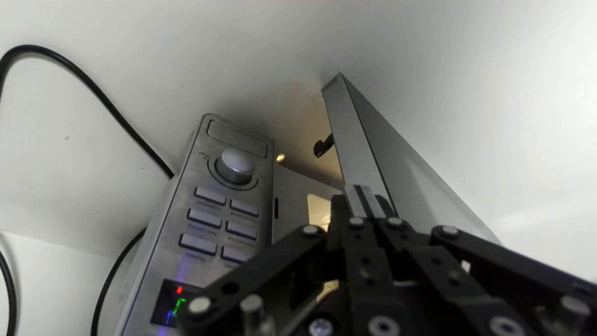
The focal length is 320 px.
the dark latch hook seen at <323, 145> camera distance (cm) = 35.5
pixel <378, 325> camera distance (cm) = 7.1
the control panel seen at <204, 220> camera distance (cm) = 21.4
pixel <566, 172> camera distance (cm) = 40.4
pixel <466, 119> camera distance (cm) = 34.8
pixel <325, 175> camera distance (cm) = 38.8
